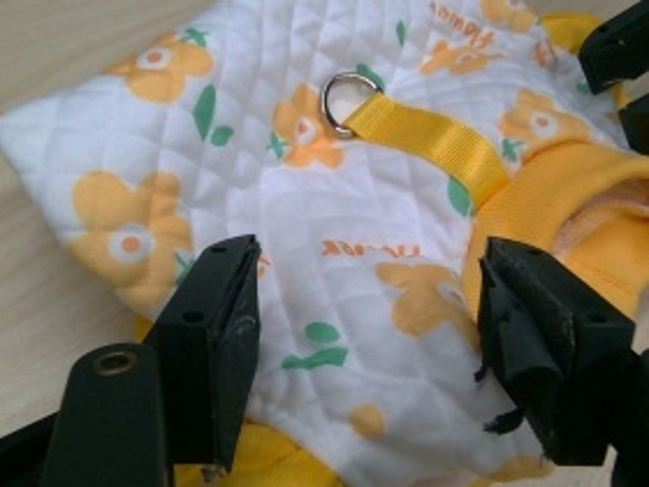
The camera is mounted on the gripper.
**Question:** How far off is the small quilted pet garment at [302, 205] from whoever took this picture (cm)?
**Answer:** 12.6cm

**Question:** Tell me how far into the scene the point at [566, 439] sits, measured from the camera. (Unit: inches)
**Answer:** 2.8in

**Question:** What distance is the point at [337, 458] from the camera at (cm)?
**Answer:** 8.2cm

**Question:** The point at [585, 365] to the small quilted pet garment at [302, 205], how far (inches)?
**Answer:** 3.0in

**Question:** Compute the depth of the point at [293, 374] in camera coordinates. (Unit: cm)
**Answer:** 8.8cm

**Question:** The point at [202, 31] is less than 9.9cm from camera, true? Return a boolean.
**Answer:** false

